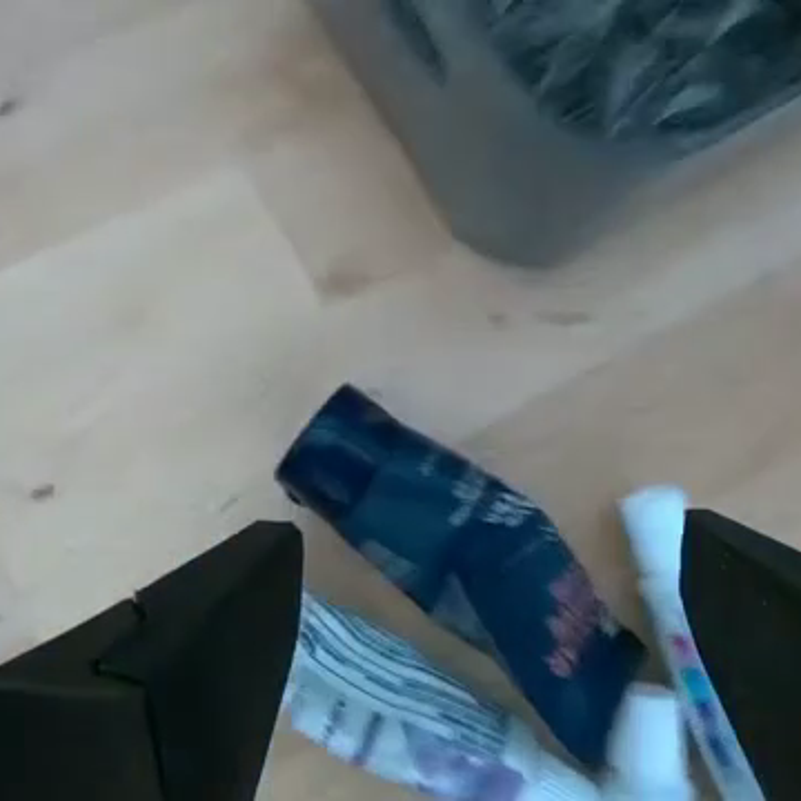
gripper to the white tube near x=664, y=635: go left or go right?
right

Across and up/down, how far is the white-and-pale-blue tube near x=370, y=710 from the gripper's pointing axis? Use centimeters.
left: 2 centimeters, then down: 7 centimeters

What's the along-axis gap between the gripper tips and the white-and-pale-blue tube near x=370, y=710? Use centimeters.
about 4 centimeters

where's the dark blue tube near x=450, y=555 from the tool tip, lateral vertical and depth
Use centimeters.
left: 0 centimeters, then down: 3 centimeters, then forward: 5 centimeters

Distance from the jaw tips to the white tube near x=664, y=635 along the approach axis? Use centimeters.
about 5 centimeters

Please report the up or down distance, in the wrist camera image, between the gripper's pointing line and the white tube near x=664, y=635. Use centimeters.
down: 6 centimeters

